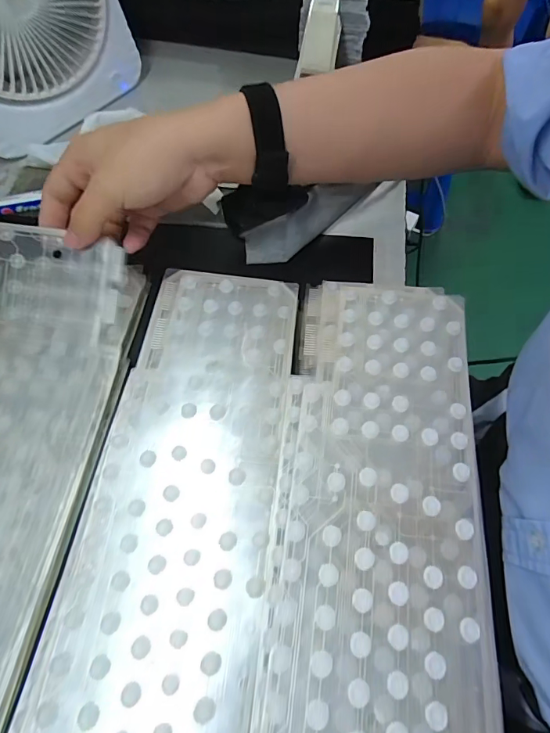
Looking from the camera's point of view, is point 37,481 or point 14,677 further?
point 37,481

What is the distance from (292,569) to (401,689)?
2.94 inches

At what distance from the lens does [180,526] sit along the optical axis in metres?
0.28

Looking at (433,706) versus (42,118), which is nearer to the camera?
(433,706)

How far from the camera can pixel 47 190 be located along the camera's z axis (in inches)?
12.79

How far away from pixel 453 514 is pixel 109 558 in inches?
7.92

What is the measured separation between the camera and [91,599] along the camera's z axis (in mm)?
275

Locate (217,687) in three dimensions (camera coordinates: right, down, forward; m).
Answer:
(-0.027, 0.163, 0.261)

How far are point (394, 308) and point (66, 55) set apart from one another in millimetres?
404

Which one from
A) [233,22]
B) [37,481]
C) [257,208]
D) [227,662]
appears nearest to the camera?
[227,662]

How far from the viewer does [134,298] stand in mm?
367

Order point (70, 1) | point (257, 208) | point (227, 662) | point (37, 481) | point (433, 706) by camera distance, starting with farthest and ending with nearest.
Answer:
point (70, 1)
point (257, 208)
point (37, 481)
point (227, 662)
point (433, 706)

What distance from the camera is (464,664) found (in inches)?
9.42

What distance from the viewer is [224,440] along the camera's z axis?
0.989 feet

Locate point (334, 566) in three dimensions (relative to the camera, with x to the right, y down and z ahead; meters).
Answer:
(0.035, 0.106, 0.256)

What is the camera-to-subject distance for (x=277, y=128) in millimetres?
289

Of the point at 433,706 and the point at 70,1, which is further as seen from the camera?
the point at 70,1

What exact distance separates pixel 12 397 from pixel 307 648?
0.25 metres

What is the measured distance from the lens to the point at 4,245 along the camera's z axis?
0.34 metres

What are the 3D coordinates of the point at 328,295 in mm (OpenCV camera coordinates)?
(42, -56, 323)

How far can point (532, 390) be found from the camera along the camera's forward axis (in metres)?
0.31

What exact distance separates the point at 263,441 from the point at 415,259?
77.5 cm
